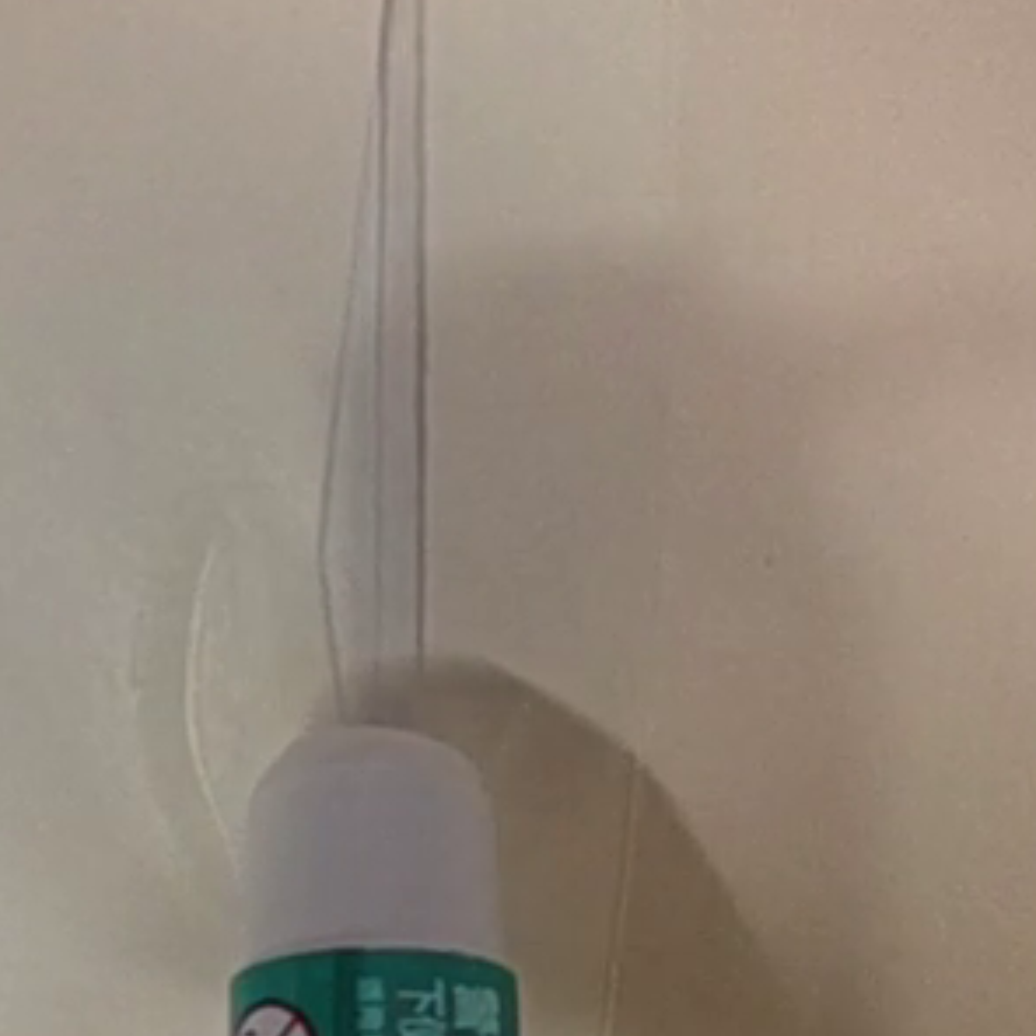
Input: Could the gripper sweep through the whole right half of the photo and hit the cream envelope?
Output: yes
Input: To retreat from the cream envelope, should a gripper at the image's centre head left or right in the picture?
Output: left
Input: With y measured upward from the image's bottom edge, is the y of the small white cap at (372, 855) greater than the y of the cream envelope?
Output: no
